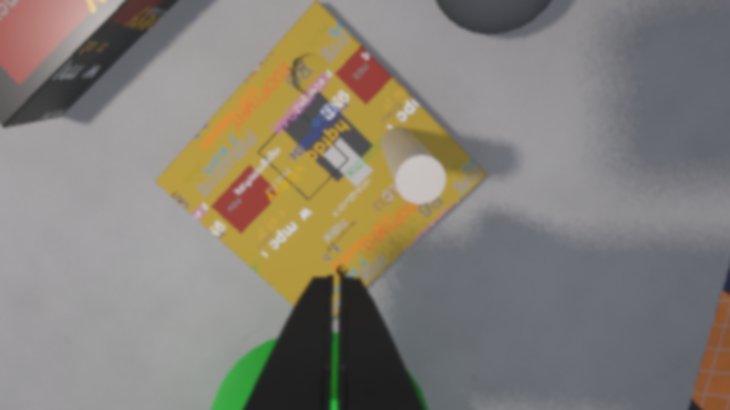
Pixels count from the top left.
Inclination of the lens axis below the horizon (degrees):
76
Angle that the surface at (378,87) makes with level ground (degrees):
0
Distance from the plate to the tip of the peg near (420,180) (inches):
2.5
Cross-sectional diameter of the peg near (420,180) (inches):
0.5
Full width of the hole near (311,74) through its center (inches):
0.5
